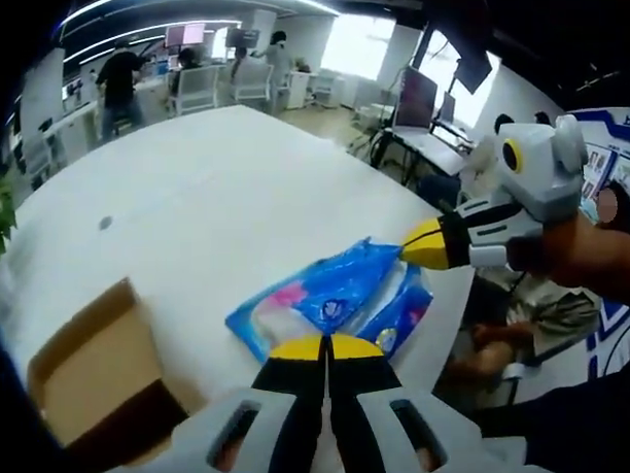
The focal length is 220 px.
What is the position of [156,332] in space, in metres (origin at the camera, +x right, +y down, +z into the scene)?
(-0.208, 0.123, 0.207)

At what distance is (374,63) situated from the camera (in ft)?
10.968

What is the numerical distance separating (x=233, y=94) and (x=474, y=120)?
408.9 centimetres

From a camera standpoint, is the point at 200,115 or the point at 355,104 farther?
the point at 355,104

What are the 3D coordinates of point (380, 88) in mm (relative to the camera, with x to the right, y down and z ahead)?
(1279, -3023, 3525)

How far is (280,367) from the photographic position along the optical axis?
73 mm

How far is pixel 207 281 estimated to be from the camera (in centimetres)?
27.9

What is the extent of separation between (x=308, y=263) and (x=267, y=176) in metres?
0.254

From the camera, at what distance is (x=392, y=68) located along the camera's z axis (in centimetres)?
321.9

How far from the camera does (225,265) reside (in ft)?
1.001

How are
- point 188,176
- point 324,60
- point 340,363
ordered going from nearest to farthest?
point 340,363, point 188,176, point 324,60

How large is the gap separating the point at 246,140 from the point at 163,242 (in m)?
0.436

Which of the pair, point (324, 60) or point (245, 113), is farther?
point (324, 60)

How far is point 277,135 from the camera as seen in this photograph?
675 mm

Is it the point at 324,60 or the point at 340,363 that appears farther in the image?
the point at 324,60

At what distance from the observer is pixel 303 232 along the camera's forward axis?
15.10 inches

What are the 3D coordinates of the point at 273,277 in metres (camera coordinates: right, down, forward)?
(-0.061, 0.060, 0.309)

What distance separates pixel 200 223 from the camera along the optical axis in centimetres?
35.0

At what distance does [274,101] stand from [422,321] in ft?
11.101

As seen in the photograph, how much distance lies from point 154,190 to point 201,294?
11.79 inches

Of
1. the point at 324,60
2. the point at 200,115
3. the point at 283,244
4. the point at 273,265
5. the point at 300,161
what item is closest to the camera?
the point at 273,265

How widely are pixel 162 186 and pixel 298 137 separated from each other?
1.543ft

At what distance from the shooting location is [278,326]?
127 mm
